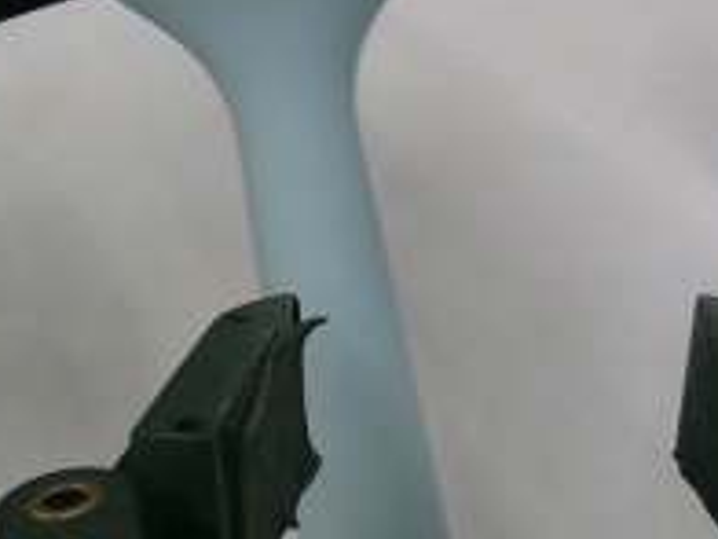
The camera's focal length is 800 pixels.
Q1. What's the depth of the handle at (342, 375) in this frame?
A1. 13.7 centimeters

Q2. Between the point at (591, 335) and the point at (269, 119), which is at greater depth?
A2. the point at (591, 335)

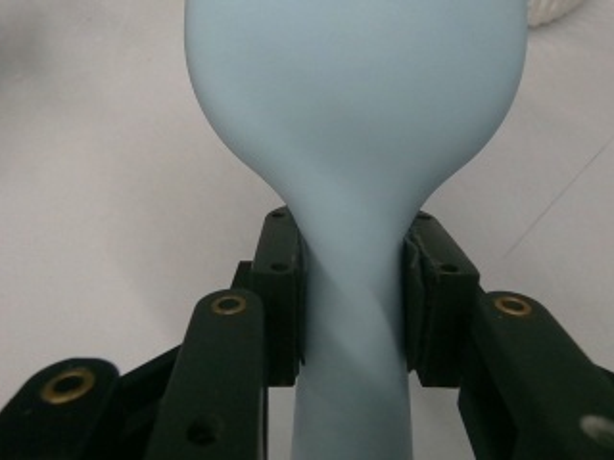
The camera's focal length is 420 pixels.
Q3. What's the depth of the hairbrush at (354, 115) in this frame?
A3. 6.8 centimeters

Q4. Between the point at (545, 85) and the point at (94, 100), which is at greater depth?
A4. the point at (94, 100)

